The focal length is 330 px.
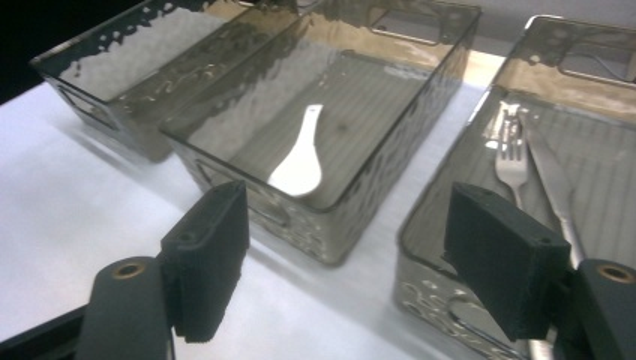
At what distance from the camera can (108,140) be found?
1.166ft

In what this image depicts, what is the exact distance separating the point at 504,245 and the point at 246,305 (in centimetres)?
19.1

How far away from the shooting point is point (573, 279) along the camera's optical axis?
0.212 ft

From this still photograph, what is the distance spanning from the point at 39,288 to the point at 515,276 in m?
0.321

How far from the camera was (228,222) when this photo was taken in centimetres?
8.1

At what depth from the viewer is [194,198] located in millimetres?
290

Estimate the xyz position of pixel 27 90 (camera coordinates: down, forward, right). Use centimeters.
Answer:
(-13.4, 48.5, -43.4)

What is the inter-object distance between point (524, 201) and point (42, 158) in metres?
0.468

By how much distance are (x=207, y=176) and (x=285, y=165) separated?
0.211 ft

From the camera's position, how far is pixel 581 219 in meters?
0.236

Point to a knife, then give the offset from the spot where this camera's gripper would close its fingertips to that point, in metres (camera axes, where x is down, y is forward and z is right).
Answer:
(551, 180), offset (-0.006, 0.138, 0.172)

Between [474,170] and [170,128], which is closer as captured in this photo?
[170,128]

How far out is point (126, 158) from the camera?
0.334 metres

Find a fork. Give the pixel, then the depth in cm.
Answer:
[513,161], 27.2 cm

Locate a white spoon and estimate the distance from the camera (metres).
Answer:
[300, 153], 0.286 metres

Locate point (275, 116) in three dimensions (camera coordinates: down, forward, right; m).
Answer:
(-0.067, 0.345, -0.045)

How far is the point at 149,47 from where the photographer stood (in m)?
0.418

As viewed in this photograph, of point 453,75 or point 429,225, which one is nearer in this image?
point 429,225

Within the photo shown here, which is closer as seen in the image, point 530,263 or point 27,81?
point 530,263

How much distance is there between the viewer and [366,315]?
212 mm
